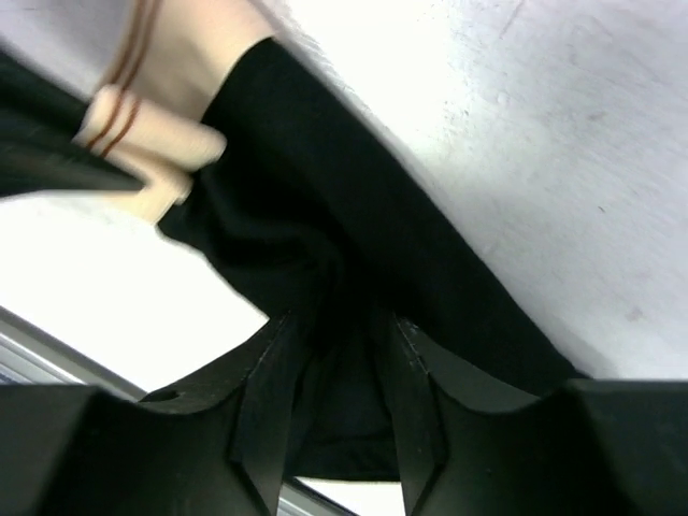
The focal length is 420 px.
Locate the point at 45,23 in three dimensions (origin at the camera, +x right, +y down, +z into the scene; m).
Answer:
(-0.111, -0.088, 0.157)

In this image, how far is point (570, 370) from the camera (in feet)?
0.522

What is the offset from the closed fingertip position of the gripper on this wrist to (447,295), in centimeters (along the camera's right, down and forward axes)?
(4.0, -0.5, 0.1)

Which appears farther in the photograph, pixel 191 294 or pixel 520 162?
pixel 191 294

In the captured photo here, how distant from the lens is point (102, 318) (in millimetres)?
253

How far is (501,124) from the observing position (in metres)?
0.125

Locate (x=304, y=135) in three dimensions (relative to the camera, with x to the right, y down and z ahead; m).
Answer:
(-0.012, -0.039, 0.137)

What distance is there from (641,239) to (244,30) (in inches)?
5.39

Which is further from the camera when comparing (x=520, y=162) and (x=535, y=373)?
(x=535, y=373)

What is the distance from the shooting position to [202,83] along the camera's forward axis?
0.448ft

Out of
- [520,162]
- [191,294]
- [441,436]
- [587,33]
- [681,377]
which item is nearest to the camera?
[441,436]

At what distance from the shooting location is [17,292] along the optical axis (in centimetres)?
27.1

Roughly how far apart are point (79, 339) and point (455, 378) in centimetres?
27.7

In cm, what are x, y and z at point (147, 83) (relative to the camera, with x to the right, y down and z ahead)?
(-6.6, -5.9, 14.3)

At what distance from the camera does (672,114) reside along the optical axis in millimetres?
110

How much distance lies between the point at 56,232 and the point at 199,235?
12.3cm

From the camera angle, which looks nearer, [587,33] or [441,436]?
[441,436]

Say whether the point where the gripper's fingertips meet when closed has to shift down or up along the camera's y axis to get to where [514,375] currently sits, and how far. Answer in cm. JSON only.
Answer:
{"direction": "down", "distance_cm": 2.6}

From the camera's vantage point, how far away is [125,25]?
0.145 m

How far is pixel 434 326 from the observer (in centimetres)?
15.3

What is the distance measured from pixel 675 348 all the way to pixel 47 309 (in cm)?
32.8

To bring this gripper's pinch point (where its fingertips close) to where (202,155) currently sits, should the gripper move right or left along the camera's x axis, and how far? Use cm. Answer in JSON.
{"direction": "left", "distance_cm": 4.0}

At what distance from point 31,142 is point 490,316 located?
0.149 m

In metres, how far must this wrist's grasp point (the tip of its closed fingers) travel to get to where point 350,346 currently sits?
0.031

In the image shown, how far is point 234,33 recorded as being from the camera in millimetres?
127

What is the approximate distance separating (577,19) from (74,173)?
0.463 feet

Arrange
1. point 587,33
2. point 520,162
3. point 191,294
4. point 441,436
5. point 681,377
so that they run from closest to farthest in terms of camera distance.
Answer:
point 441,436 → point 587,33 → point 520,162 → point 681,377 → point 191,294
